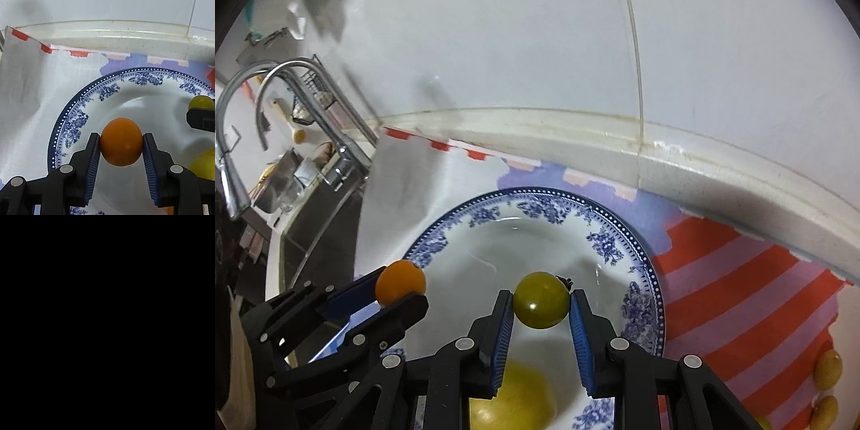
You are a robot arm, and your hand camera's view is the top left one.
[request] distance camera the blue-and-white patterned plate seen at (68, 125)
(in millimeters) Roughly is fine. Leave out the unit.
[reply] 175
[request] Let me know the depth of the yellow fruit seen at (213, 163). (in millimeters) Roughly is fine. Leave out the unit.
[reply] 108
[request] how far between the yellow fruit seen at (213, 163) and the blue-and-white patterned plate seen at (68, 125)
(in millimeters) Roughly is fine. Leave out the unit.
[reply] 143
[request] For my depth test, please say which of the small orange tomato seen at (122, 142) and the surface at (91, 199) is the farther object.
[reply] surface at (91, 199)
[request] What depth would a depth sensor at the camera report for the surface at (112, 180) (millimeters)? Roughly is fine. Leave out the unit.
[reply] 147
[request] is the surface at (36, 92) further away than 390 millimeters from cam
[reply] no
[request] What's the z-distance of the surface at (154, 42) from the camera (millimeters)? Roughly is fine. Leave out the unit.
[reply] 213
[request] Which is further into the scene, the surface at (108, 0) or the surface at (192, 66)?
[reply] surface at (192, 66)
